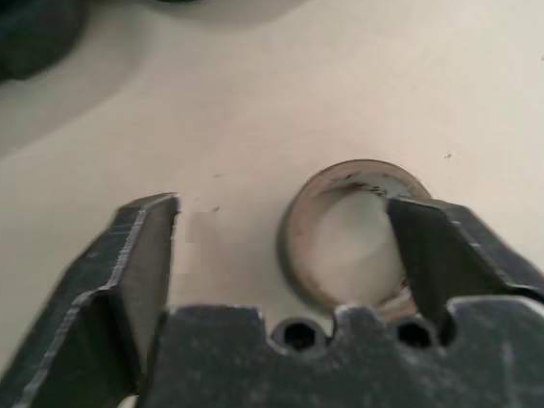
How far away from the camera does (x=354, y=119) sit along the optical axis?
133mm

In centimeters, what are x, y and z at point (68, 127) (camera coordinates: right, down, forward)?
(-6.5, -2.5, 11.9)

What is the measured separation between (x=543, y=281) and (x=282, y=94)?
96mm

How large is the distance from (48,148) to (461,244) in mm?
116

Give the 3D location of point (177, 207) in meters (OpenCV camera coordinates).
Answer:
(-0.027, 0.001, 0.107)

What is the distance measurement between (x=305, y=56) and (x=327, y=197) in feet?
0.178

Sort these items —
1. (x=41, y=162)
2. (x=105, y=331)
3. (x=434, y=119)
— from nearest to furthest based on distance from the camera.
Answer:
(x=105, y=331), (x=41, y=162), (x=434, y=119)

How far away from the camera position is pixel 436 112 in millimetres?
139

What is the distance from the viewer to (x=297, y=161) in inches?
4.93

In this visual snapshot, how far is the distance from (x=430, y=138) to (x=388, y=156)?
0.019 meters

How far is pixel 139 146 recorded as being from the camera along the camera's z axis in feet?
0.396

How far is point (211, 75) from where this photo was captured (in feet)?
0.433

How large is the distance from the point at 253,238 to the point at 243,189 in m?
0.016

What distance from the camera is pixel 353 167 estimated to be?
0.391 feet

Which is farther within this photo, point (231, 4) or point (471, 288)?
point (231, 4)

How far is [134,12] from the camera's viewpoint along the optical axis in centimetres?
13.5

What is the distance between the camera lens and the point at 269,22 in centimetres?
14.1

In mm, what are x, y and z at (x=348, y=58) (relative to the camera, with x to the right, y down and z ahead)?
(29, -55, 142)

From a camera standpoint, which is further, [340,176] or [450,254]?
[340,176]

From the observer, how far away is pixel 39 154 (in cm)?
11.5

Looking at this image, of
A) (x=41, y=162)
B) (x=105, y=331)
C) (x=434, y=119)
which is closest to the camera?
(x=105, y=331)

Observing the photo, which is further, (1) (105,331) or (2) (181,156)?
(2) (181,156)

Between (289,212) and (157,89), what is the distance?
0.061 m
